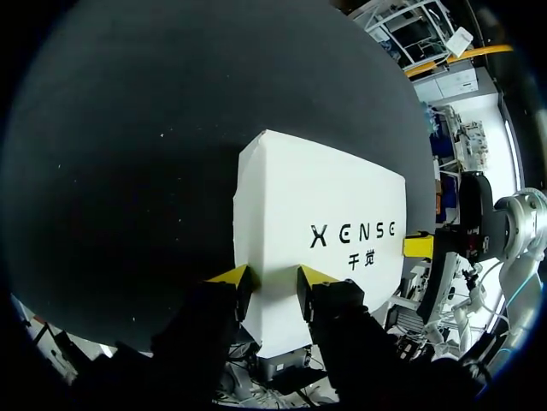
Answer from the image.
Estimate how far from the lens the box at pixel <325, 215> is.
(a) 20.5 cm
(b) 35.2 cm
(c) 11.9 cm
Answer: (c)
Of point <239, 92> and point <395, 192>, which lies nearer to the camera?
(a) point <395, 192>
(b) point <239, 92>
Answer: (b)
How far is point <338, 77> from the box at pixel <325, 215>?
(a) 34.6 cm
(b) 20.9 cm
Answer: (b)
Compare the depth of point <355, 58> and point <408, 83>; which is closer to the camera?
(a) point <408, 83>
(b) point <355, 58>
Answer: (b)
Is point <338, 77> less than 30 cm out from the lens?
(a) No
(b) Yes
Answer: (b)
